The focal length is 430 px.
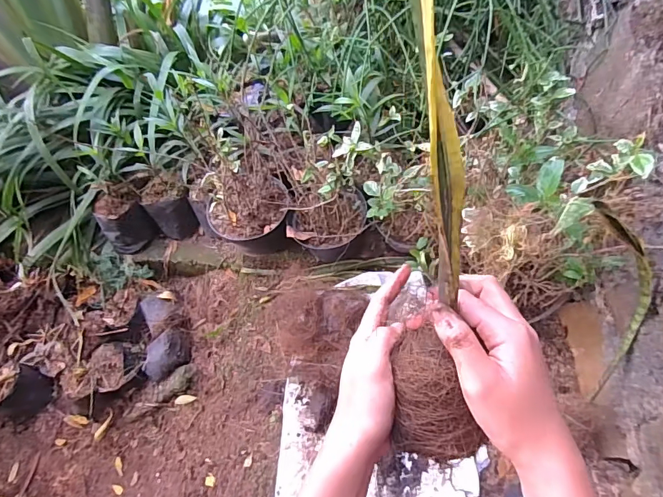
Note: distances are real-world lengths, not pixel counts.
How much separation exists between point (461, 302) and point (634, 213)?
0.39m

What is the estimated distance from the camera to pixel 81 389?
105.9 cm

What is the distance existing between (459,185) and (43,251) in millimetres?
1276

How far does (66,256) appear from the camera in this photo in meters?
1.14

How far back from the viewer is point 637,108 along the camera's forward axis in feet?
1.98

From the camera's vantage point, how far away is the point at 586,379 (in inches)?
31.83

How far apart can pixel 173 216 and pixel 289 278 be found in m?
0.39

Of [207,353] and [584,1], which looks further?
[207,353]

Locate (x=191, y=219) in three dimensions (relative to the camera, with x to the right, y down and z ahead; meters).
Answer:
(-0.366, -0.076, 1.128)

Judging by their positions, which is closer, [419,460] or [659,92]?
[659,92]

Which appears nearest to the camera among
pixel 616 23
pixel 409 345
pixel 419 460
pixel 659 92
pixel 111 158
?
pixel 409 345

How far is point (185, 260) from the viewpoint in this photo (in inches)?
44.27

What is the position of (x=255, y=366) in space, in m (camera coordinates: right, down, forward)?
(-0.170, 0.264, 0.958)

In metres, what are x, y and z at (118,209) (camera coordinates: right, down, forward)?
(-0.536, -0.098, 1.081)

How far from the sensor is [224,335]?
41.51 inches

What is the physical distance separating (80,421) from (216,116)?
866 millimetres

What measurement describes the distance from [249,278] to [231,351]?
0.597ft

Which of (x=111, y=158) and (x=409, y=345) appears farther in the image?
(x=111, y=158)

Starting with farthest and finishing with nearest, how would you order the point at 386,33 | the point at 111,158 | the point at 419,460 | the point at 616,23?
the point at 111,158 > the point at 386,33 > the point at 419,460 > the point at 616,23

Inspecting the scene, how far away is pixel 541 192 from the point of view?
0.52m

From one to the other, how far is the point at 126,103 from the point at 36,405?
0.85 meters

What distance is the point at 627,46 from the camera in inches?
24.52

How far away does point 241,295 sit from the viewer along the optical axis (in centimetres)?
107.4
